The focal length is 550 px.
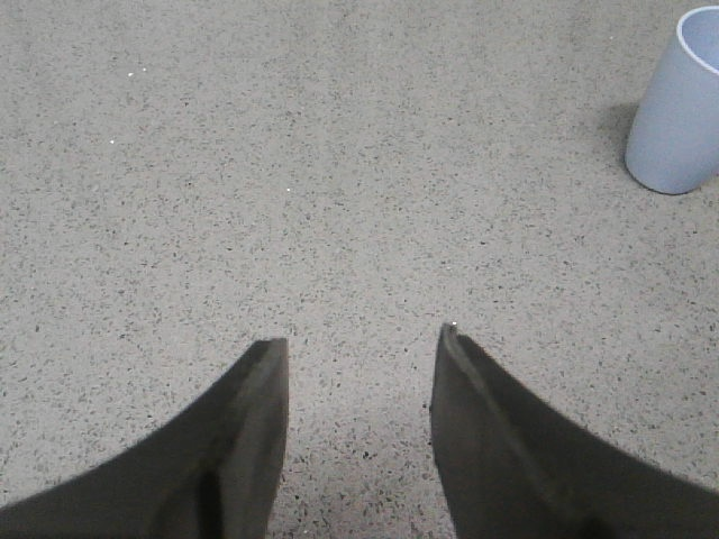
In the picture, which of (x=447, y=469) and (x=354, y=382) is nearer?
(x=447, y=469)

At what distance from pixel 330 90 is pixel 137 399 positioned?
0.886 feet

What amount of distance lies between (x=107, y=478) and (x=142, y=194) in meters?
0.334

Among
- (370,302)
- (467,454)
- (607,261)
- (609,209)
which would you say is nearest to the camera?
(467,454)

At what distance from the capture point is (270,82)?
44.5 cm

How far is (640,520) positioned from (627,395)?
28.1cm

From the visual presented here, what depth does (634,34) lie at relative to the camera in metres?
0.501

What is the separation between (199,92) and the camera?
0.434 meters

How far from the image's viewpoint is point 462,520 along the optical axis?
3.81 inches

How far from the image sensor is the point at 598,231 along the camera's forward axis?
371 mm

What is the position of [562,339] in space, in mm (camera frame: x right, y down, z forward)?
(118, 56, 325)

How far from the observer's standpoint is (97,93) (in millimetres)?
429

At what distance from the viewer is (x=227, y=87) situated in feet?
1.443

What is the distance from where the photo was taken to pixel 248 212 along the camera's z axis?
0.369m

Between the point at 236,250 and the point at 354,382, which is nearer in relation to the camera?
the point at 354,382

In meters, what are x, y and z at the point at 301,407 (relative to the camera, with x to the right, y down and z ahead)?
(-0.032, 0.087, 0.296)

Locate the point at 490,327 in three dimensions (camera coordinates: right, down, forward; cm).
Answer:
(7.7, 4.9, 32.8)

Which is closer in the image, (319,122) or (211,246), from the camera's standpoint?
(211,246)

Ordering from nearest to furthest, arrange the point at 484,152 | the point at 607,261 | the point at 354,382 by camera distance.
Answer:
the point at 354,382 < the point at 607,261 < the point at 484,152

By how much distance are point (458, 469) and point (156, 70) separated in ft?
1.418

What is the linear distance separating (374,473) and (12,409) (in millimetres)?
191

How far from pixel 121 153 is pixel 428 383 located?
0.267 m

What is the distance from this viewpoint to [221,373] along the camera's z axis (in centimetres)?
30.5
